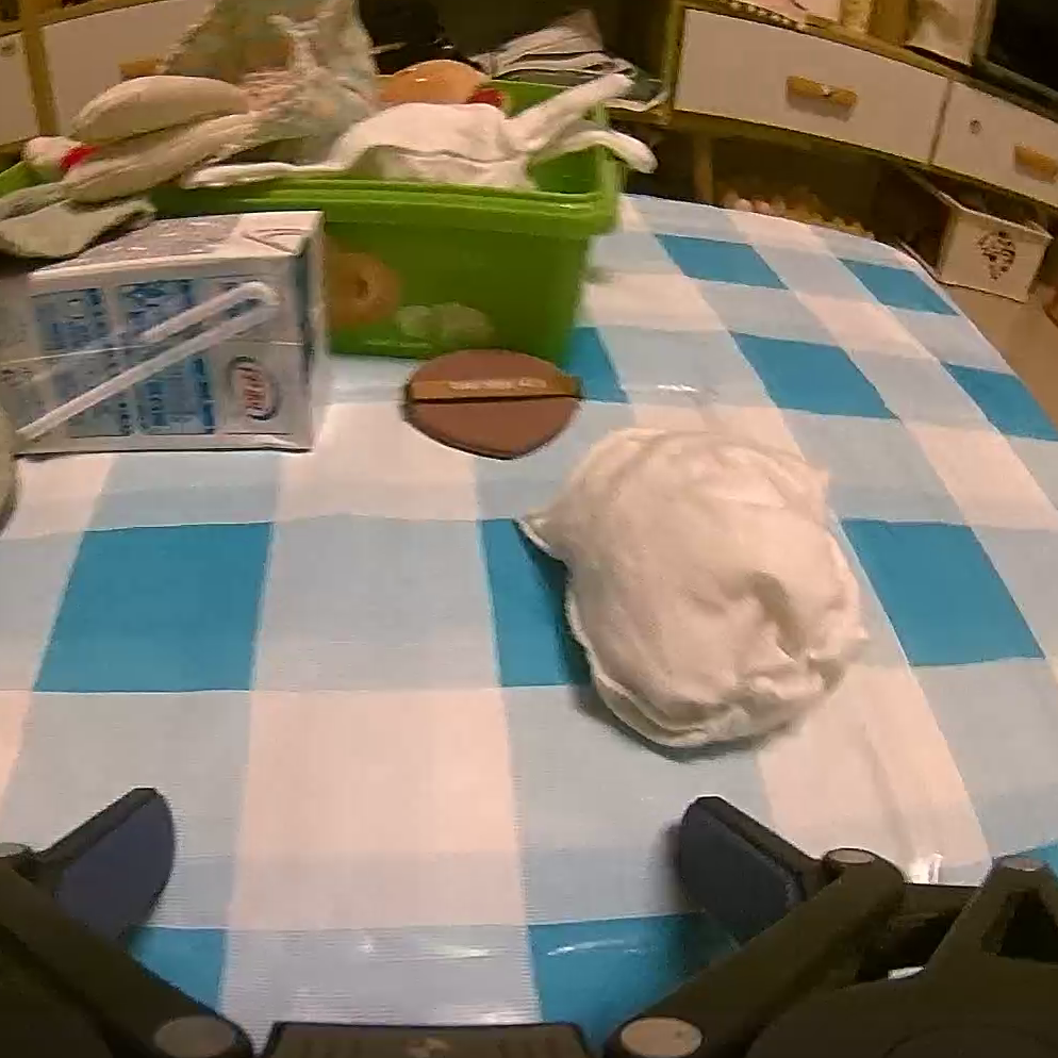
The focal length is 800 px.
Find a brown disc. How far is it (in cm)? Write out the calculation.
Location: (490, 402)
Edges: (405, 388), (572, 417)
Span in pixels = √((572 - 405)² + (417 - 388)²) = 169 px
True span ≈ 5.2 cm
Distance = focal length × true span / span in pixels = 800 × 5.2 / 169 = 24.6 cm
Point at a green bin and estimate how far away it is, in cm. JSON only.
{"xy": [474, 253], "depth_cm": 22.7}
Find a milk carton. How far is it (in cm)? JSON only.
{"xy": [165, 360], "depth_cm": 20.7}
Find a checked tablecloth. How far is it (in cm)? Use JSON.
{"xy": [165, 605], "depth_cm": 18.9}
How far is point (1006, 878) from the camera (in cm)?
7.1
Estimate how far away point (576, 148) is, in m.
0.25
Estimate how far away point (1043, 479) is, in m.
0.23
